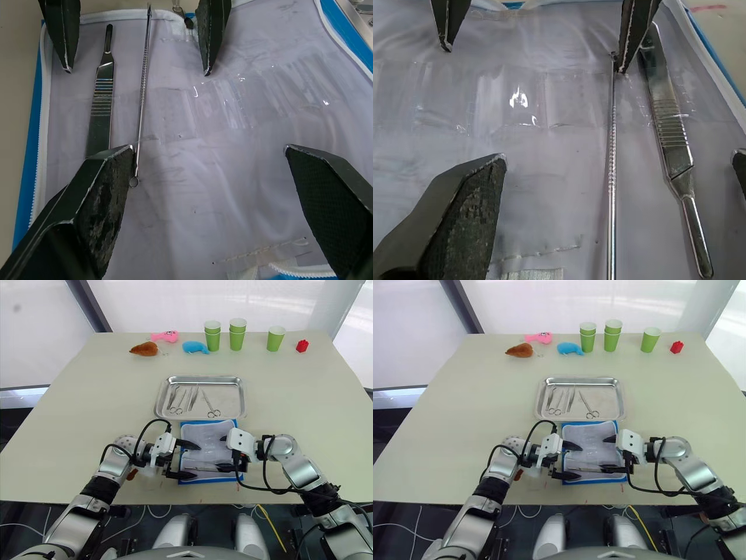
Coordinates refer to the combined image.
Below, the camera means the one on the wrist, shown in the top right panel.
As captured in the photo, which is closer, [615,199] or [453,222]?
[453,222]

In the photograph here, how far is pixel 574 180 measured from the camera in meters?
0.100

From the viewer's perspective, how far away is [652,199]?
0.306 ft

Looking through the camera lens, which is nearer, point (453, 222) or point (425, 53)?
point (453, 222)

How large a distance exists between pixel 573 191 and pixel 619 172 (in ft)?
0.048

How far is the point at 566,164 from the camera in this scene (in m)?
0.103

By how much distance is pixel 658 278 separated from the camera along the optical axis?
8.1 cm

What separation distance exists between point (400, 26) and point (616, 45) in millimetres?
91

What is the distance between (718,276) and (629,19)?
0.296 ft

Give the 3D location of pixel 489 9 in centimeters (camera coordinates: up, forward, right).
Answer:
(6.0, 15.6, -3.2)

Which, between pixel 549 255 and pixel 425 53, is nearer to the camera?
pixel 549 255

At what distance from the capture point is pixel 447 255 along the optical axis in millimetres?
64

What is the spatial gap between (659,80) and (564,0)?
69 mm

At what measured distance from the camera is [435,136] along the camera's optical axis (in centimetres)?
11.0

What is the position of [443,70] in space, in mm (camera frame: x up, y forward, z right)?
(26, 129, -44)

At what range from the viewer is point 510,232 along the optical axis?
92mm

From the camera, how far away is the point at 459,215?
0.069 m
